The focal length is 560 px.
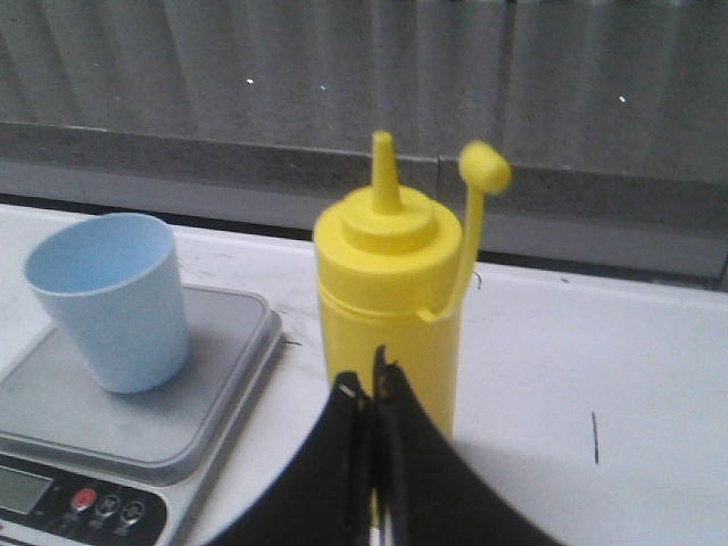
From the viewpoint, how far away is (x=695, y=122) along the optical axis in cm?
49.0

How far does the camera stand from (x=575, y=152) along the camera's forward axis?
0.44 m

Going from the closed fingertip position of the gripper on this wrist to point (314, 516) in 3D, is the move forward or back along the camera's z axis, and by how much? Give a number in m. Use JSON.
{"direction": "back", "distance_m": 0.050}

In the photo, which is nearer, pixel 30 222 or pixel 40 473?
pixel 40 473

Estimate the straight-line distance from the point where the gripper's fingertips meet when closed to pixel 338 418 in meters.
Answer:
0.03

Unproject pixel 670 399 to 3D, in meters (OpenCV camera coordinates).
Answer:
(0.196, 0.089, 0.359)

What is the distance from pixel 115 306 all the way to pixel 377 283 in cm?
15.0

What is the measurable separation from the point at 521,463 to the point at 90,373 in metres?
0.26

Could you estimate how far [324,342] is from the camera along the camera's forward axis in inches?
9.01

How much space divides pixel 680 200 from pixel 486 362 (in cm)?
18.5

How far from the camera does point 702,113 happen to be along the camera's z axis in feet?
1.67

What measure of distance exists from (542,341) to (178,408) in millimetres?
251

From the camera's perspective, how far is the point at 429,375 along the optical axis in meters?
0.23

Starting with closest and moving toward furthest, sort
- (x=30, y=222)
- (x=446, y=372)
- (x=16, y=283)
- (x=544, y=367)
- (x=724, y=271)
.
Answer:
(x=446, y=372) → (x=544, y=367) → (x=724, y=271) → (x=16, y=283) → (x=30, y=222)

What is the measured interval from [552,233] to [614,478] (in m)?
0.21

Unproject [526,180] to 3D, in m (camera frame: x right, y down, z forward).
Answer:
(0.127, -0.061, 0.432)

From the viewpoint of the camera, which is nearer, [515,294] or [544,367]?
[544,367]

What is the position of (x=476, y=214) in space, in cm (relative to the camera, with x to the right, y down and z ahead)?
(3.3, -1.3, 16.3)

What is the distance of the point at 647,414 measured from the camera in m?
0.35

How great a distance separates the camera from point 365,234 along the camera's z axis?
20.6cm

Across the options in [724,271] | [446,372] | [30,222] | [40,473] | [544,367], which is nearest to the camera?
[446,372]

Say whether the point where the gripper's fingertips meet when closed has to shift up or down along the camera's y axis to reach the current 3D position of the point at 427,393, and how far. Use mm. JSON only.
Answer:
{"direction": "down", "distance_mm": 25}

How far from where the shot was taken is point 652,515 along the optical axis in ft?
0.97

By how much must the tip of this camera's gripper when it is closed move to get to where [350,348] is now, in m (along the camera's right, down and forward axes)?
(-0.007, 0.002, 0.100)

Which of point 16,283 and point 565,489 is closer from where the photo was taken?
point 565,489

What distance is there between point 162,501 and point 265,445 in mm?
68

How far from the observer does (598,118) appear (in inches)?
19.73
